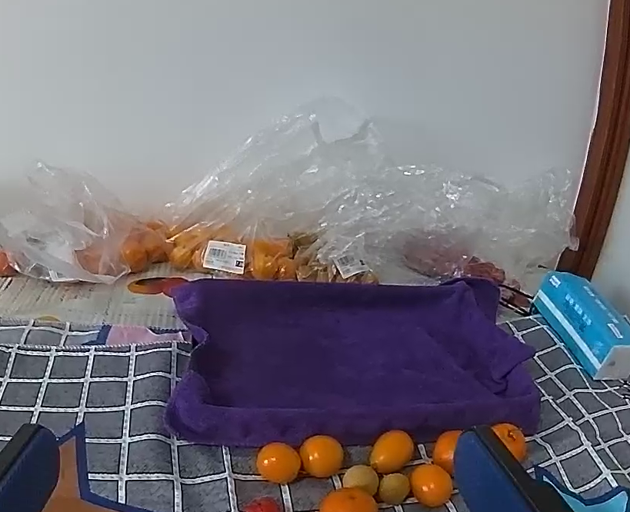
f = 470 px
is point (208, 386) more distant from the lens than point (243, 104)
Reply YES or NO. NO.
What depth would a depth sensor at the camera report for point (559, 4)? Approx. 627 millimetres.
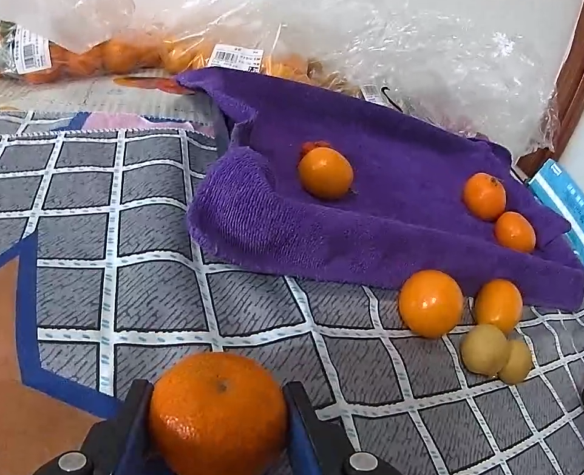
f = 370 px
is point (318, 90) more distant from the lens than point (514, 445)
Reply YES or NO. YES.
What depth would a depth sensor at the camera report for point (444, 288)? Approx. 170 millimetres.
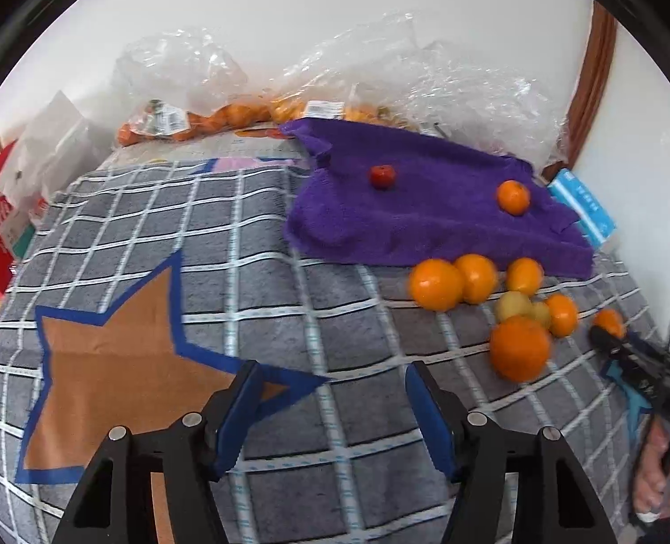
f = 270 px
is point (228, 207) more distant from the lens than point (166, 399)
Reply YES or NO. YES.
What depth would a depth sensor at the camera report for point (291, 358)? Approx. 125 millimetres.
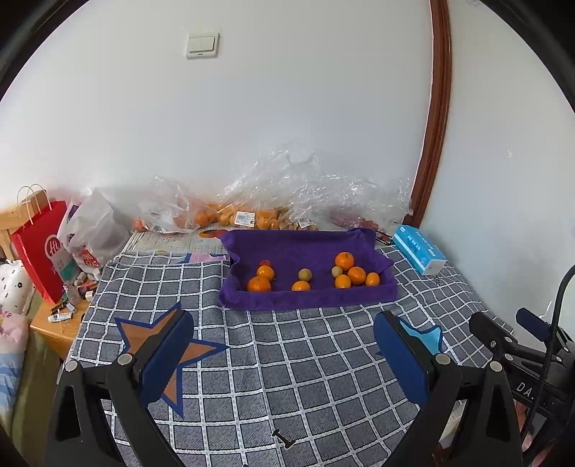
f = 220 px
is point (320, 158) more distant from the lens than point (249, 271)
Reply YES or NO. YES.
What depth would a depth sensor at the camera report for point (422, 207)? Approx. 729 millimetres.
